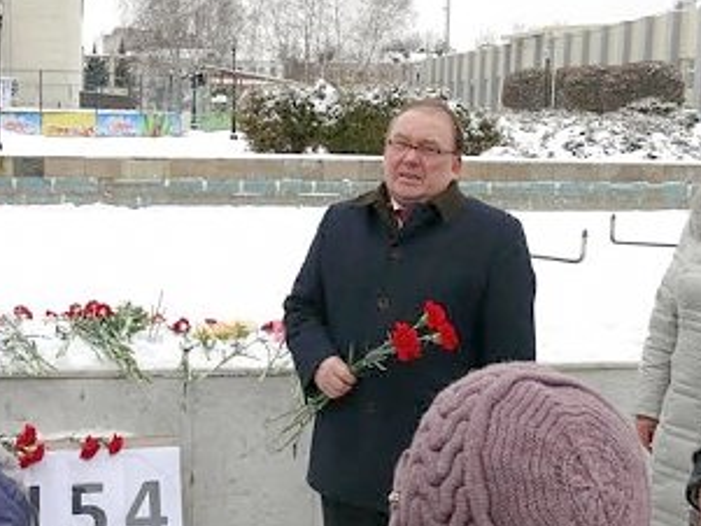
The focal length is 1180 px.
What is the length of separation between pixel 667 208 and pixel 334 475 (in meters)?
12.4

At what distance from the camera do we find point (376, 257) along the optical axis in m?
2.75

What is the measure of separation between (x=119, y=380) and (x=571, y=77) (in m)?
34.6

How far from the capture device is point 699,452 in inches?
105

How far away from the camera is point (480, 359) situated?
2.80m

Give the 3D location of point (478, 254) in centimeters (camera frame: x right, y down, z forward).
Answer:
(29, -2, 273)

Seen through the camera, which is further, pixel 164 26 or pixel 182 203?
pixel 164 26

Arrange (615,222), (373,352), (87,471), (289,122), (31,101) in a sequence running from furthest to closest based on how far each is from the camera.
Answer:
(31,101)
(289,122)
(615,222)
(87,471)
(373,352)

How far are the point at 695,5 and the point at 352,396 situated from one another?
185ft

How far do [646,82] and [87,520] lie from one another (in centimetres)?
3353

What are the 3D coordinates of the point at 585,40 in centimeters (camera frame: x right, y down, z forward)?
(1301, -1236, 6708)

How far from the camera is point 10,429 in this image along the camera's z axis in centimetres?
368

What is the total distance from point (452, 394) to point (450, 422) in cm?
5

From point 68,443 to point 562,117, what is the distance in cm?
2873

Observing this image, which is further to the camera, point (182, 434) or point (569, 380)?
point (182, 434)

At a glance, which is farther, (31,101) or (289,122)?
(31,101)

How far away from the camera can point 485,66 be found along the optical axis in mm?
79606

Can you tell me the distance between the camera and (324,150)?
1647 cm

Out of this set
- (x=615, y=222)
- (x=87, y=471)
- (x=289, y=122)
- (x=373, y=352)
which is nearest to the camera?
(x=373, y=352)

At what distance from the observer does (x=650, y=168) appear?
14423 millimetres

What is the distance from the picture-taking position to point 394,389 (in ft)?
8.94

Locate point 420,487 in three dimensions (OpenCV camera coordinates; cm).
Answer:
(8, 25, 131)

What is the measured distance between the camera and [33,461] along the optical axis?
3308 mm
